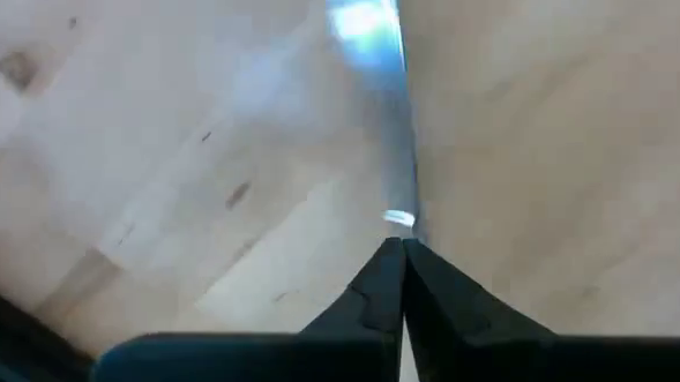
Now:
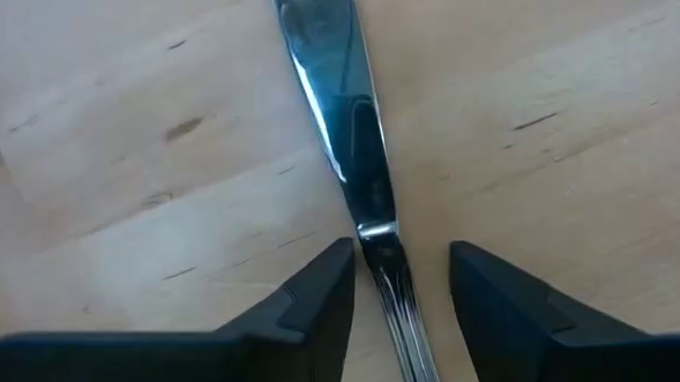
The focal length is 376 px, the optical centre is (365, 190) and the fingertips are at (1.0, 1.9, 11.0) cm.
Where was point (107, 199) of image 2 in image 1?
[207, 264]
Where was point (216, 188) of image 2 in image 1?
[278, 230]
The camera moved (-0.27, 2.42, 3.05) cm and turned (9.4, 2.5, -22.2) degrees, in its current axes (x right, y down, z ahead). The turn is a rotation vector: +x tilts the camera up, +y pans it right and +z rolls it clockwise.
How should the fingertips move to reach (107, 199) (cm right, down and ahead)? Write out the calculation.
In image 1: (207, 264)
Lens distortion: small
Without the rotation = (207, 264) rotated by (-9.4, -2.5, 22.2) degrees = (153, 258)
Parallax in y = 258 - 199 = 59 px
Pixels from centre = 258 - 190 = 68 px
Depth = (focal length * move down - pixels from centre * move ahead) / parallax = (376 * 2.42 - 68 * 3.05) / 59 = (909.92 - 207.4) / 59 = 702.52 / 59 = 11.9 cm
Right of the camera = (x - centre x) * depth / focal length = (107 - 365) * 11.9 / 376 = -8.2 cm
Down from the camera = (y - centre y) * depth / focal length = (199 - 190) * 11.9 / 376 = 0.3 cm
From the fingertips = (right, down, depth) - fingertips = (-8.2, 0.3, 11.9) - (1.0, 1.9, 11.0) = (-9.2, -1.6, 0.9) cm
Would closing now pinch that exact spot? no
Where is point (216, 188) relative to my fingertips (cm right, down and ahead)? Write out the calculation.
In image 1: (278, 230)
Lens distortion: small
Without the rotation = (278, 230) rotated by (-9.4, -2.5, 22.2) degrees = (238, 252)
Parallax in y = 252 - 188 = 64 px
Pixels from centre = 252 - 190 = 62 px
Depth = (focal length * move down - pixels from centre * move ahead) / parallax = (376 * 2.42 - 62 * 3.05) / 64 = (909.92 - 189.1) / 64 = 720.82 / 64 = 11.3 cm
Right of the camera = (x - centre x) * depth / focal length = (216 - 365) * 11.3 / 376 = -4.5 cm
Down from the camera = (y - centre y) * depth / focal length = (188 - 190) * 11.3 / 376 = -0.1 cm
From the fingertips = (right, down, depth) - fingertips = (-4.5, -0.1, 11.3) - (1.0, 1.9, 11.0) = (-5.5, -2.0, 0.3) cm
Would closing now pinch that exact spot? no
